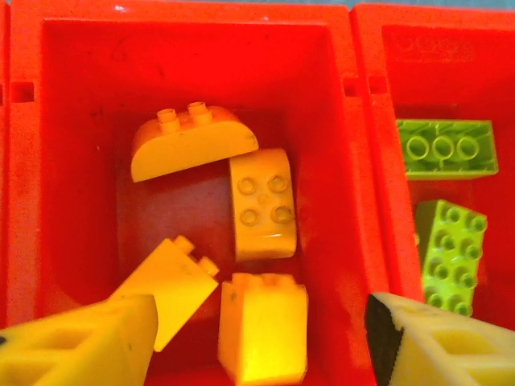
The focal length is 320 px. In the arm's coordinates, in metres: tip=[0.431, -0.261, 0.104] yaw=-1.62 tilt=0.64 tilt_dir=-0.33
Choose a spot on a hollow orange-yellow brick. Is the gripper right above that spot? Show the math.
Hollow orange-yellow brick: at (174, 142)
Spot straight below the gripper: (235, 286)
Error right in the image ≈ -0.029 m
Error up in the image ≈ 0.067 m
Image right, in the arm's axes = (cos(yaw), sin(yaw)) = (cos(-1.62), sin(-1.62)) = (-0.049, -0.999)
Image up, in the arm's axes = (-sin(yaw), cos(yaw)) = (0.999, -0.049)
Move = error right · image right + error up · image up = -0.029 · (-0.049, -0.999) + 0.067 · (0.999, -0.049) = (0.068, 0.026) m
New position = tip + move = (0.431, -0.261) + (0.068, 0.026) = (0.499, -0.235) m
Length of the move = √(0.068² + 0.026²) = 0.073 m
Lined up (within 0.02 m)? 0.073 ≥ 0.02, so no
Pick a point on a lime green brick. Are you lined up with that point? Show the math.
Lime green brick: at (440, 149)
Spot straight below the gripper: (235, 286)
Error right in the image ≈ 0.121 m
Error up in the image ≈ 0.073 m
Image right, in the arm's axes = (cos(yaw), sin(yaw)) = (cos(-1.62), sin(-1.62)) = (-0.049, -0.999)
Image up, in the arm's axes = (-sin(yaw), cos(yaw)) = (0.999, -0.049)
Move = error right · image right + error up · image up = 0.121 · (-0.049, -0.999) + 0.073 · (0.999, -0.049) = (0.067, -0.124) m
New position = tip + move = (0.431, -0.261) + (0.067, -0.124) = (0.498, -0.385) m
Length of the move = √(0.067² + (-0.124)²) = 0.141 m
Lined up (within 0.02 m)? 0.141 ≥ 0.02, so no
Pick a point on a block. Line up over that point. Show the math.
Block: at (263, 315)
Spot straight below the gripper: (235, 286)
Error right in the image ≈ 0.012 m
Error up in the image ≈ -0.012 m
Image right, in the arm's axes = (cos(yaw), sin(yaw)) = (cos(-1.62), sin(-1.62)) = (-0.049, -0.999)
Image up, in the arm's axes = (-sin(yaw), cos(yaw)) = (0.999, -0.049)
Move = error right · image right + error up · image up = 0.012 · (-0.049, -0.999) + (-0.012) · (0.999, -0.049) = (-0.013, -0.011) m
New position = tip + move = (0.431, -0.261) + (-0.013, -0.011) = (0.418, -0.272) m
Length of the move = √((-0.013)² + (-0.011)²) = 0.017 m
Lined up already (within 0.02 m)? 0.017 < 0.02, so yes
